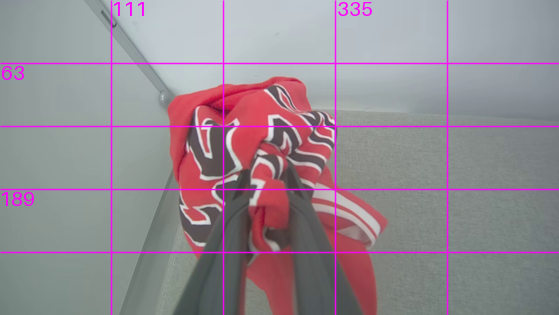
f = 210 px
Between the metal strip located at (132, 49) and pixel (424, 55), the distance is 0.619 metres.
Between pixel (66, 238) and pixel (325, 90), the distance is 0.614 metres.
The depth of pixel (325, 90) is 0.519 metres.
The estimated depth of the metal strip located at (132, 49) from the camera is 0.473 metres.
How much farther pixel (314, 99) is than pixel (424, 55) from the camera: 0.155 metres.
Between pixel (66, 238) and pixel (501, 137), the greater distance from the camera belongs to pixel (66, 238).
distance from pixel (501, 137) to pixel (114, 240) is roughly 0.786 metres
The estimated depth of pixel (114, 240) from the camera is 0.476 metres.
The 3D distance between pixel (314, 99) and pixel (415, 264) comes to 0.410 metres.
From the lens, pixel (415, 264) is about 0.243 metres away.
